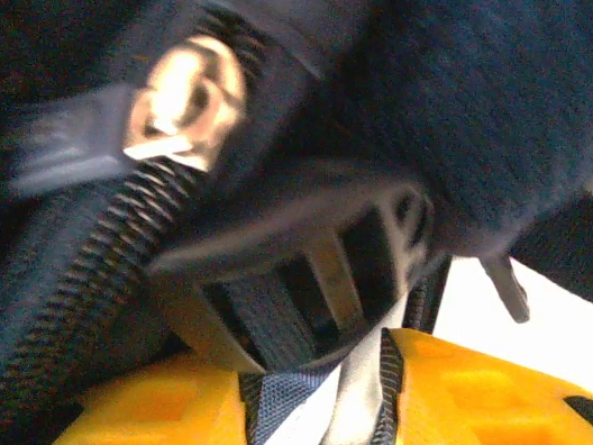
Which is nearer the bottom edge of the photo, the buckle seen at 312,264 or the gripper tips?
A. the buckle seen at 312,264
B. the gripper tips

B.

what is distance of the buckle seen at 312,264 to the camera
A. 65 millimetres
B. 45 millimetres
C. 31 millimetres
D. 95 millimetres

A.

